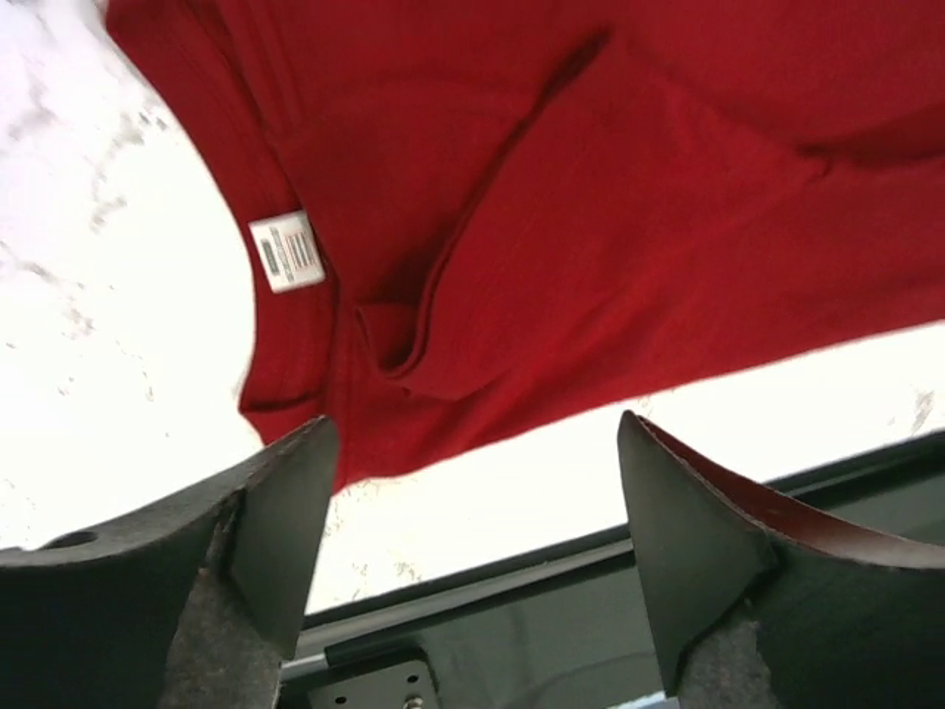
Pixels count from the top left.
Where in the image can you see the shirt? (591,192)
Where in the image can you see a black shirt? not found
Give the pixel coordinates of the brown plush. not in frame
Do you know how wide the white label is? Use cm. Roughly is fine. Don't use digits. two centimetres
